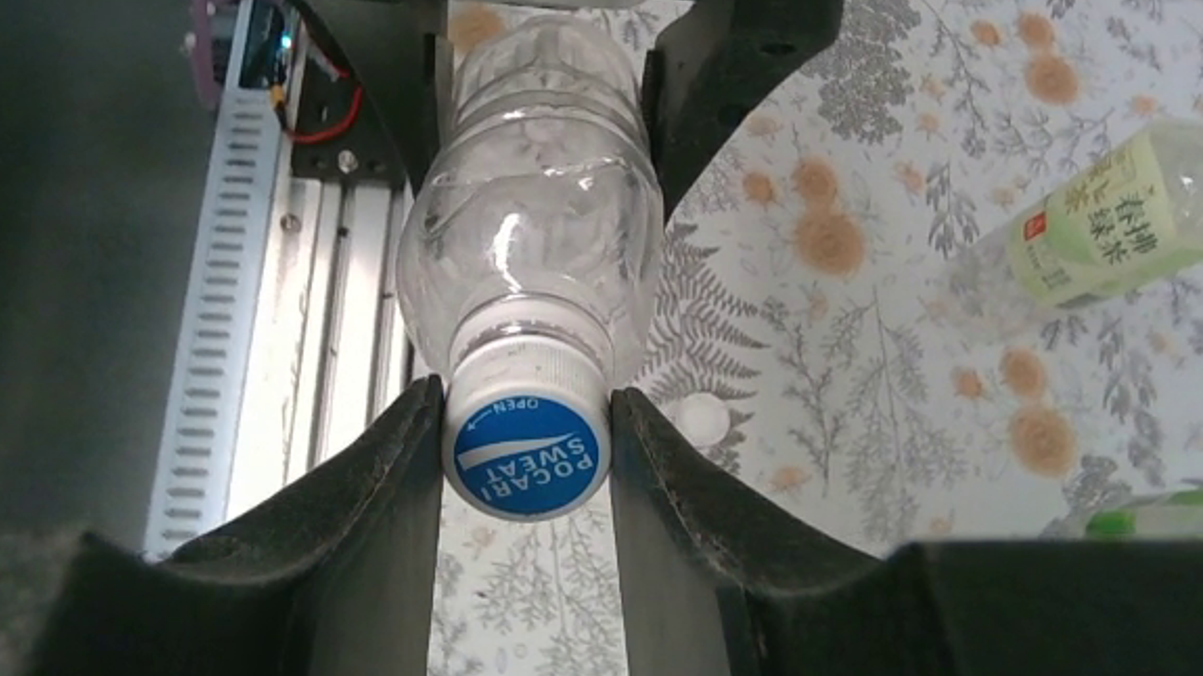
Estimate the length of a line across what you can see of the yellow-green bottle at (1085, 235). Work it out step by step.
True size ~ 5.8 cm
Endpoints: (1055, 191), (1123, 291)
Size in pixels = sqrt((1123 - 1055)**2 + (291 - 191)**2) = 121 px
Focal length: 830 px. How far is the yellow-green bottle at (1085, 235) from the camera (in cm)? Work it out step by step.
Distance = focal length * true size / size in pixels = 830 * 5.8 / 121 = 39.8 cm
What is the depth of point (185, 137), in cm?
50.9
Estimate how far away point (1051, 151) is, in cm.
55.9
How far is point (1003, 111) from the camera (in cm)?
56.6
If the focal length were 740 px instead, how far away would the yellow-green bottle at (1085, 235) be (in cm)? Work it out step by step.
Distance = focal length * true size / size in pixels = 740 * 5.8 / 121 = 35.5 cm
